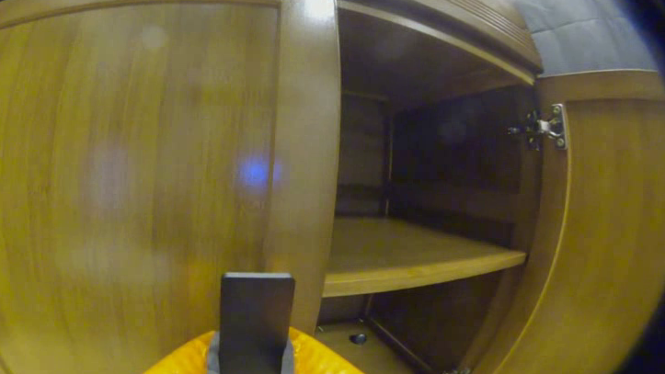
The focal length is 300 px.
Say the depth of the surface at (243,103). Report lengths in centimetres. Reply in plain English. The surface at (243,103) has a depth from the camera of 14.3 centimeters.
Let me know the depth of the surface at (231,270). Report lengths in centimetres. Reply in plain English. The surface at (231,270) sits 14.8 centimeters from the camera.
I want to know how far the surface at (16,174) is from the camera. Report lengths in centimetres. Reply in plain English. The distance between the camera and the surface at (16,174) comes out to 9.2 centimeters.
From where the camera sits, does the surface at (291,35) lie nearer than the surface at (443,73)? (yes/no) yes
How far from the camera would you say the surface at (216,266) is in centimetres? Reply in plain English. The photo places the surface at (216,266) at a depth of 14.5 centimeters.
